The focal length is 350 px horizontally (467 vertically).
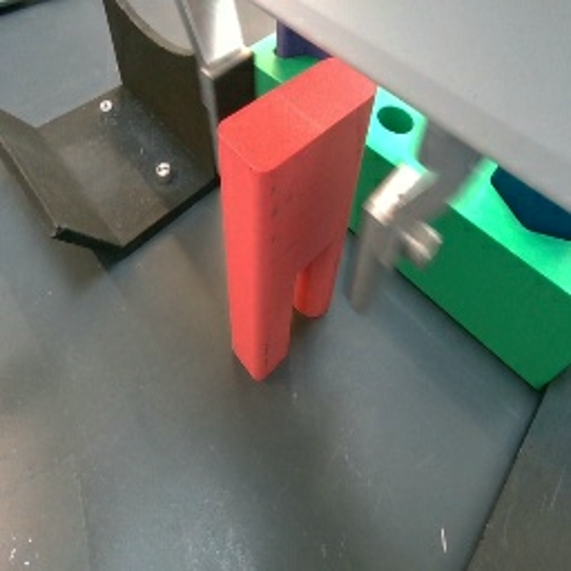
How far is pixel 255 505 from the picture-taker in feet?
0.497

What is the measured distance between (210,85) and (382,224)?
87mm

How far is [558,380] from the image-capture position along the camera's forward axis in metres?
0.173

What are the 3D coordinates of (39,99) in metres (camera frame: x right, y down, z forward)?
(-0.195, -0.114, 0.280)

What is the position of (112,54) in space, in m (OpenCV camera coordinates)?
(-0.153, -0.160, 0.318)

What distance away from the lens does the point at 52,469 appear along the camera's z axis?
15.3 centimetres

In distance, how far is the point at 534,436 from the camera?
0.528 ft

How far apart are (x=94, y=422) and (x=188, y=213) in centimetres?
11.1

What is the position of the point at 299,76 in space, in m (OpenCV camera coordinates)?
(0.007, -0.056, 0.124)

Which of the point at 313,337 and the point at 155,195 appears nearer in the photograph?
the point at 313,337

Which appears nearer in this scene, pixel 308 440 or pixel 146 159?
pixel 308 440

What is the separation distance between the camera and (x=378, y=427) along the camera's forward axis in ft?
0.560

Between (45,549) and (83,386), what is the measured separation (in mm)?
53

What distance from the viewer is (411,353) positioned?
7.51 inches

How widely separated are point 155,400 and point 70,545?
2.11 inches

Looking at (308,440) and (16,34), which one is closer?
(308,440)

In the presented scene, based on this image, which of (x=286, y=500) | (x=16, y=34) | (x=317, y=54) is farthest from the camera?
(x=16, y=34)

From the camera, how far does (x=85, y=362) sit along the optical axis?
0.583ft

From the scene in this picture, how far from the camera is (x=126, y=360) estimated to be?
0.180 metres

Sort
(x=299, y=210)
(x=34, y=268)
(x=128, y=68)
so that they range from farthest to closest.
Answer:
(x=128, y=68), (x=34, y=268), (x=299, y=210)

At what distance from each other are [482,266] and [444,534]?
0.318ft

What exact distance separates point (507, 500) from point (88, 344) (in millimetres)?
206

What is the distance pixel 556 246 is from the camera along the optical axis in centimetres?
16.4
